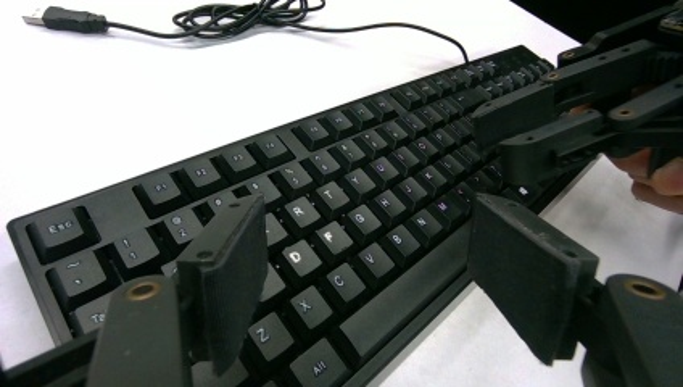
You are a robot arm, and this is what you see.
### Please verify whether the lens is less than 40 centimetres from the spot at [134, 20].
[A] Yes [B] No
[A]

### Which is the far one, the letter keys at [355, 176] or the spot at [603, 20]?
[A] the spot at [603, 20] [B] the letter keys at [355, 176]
[A]

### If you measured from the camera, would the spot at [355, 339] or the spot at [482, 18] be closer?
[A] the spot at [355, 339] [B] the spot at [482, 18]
[A]

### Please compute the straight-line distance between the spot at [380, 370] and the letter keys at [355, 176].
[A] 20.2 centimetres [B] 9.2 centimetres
[B]

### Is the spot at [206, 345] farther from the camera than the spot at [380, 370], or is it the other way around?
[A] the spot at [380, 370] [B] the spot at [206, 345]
[A]

